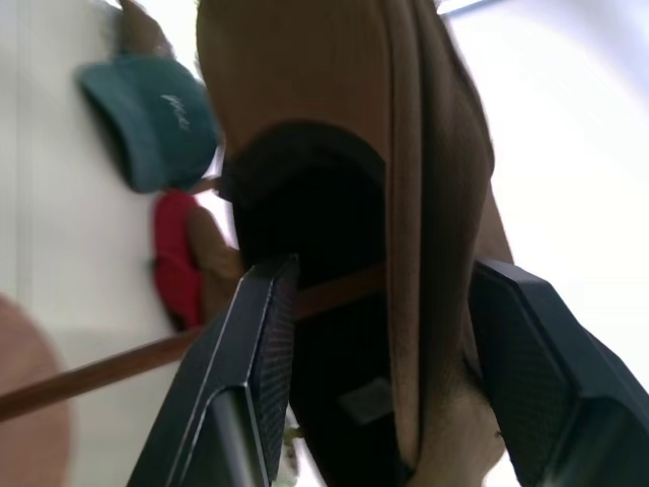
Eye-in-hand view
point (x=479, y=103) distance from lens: 7 cm
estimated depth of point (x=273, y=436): 7 cm
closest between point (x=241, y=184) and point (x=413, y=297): point (x=413, y=297)
